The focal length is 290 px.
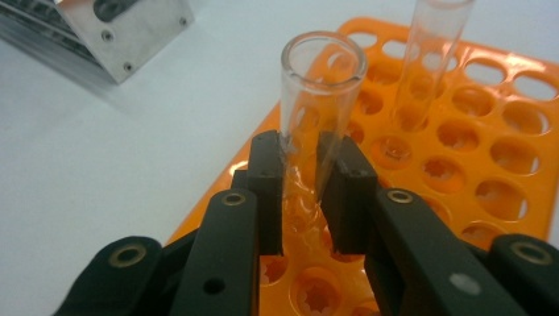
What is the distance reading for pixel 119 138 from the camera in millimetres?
216

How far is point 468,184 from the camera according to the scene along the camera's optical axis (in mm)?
115

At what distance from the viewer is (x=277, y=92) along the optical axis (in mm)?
221

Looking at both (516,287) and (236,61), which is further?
(236,61)

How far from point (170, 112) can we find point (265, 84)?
3.05 inches

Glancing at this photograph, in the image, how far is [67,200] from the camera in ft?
0.632

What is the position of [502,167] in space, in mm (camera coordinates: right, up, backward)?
(94, -4, -119)

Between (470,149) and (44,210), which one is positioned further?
(44,210)

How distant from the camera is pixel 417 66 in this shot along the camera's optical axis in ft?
0.322

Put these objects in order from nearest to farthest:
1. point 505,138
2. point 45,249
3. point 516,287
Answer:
point 516,287, point 505,138, point 45,249

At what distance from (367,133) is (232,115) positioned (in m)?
0.113

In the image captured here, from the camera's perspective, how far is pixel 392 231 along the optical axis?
6.3 cm

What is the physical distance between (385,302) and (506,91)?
0.129 m

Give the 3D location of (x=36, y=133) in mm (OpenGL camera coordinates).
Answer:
(-196, 19, -229)

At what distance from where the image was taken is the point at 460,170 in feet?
0.392

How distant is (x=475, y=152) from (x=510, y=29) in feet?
0.571

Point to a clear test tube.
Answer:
[319, 99]

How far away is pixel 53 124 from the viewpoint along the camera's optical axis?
0.232 metres
